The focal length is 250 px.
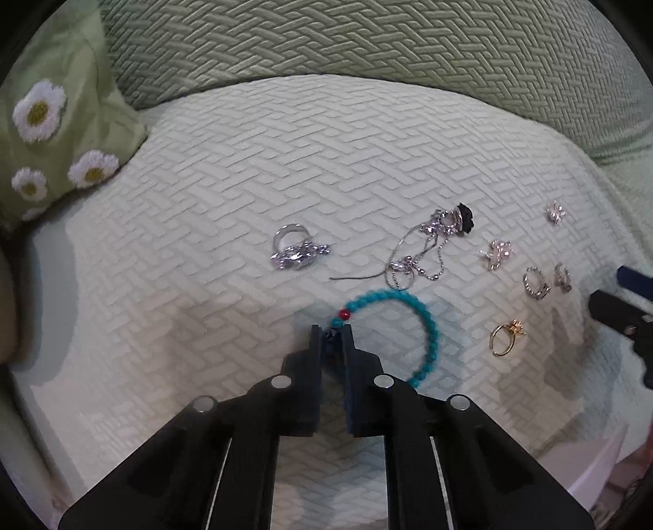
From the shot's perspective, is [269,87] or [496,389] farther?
[269,87]

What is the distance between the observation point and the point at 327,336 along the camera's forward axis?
0.376ft

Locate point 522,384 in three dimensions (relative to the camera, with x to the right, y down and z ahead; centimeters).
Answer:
(13.0, 7.4, 11.4)

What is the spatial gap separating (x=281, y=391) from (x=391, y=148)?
0.473ft

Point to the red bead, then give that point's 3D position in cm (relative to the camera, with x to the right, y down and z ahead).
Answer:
(345,314), at (1.0, 2.0, 11.9)

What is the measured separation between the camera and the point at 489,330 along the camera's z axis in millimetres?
120

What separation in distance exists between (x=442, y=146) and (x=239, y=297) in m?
0.159

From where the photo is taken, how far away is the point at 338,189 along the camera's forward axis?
13.2 centimetres

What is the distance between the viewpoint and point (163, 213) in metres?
0.126

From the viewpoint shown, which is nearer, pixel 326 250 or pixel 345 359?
pixel 345 359

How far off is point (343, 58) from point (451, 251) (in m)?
0.166

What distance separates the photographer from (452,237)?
0.130 meters

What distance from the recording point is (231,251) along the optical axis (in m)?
0.123

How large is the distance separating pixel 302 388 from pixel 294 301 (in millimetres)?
49

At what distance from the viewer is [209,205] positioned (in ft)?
0.420

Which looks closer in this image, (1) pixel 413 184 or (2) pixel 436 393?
(2) pixel 436 393

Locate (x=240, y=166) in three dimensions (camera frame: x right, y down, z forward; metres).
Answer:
(-0.050, -0.063, 0.133)

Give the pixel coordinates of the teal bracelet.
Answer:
[412, 326]

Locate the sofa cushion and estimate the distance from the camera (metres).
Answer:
(204, 171), 0.132 metres

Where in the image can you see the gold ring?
(506, 336)

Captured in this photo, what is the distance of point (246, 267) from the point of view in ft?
0.398
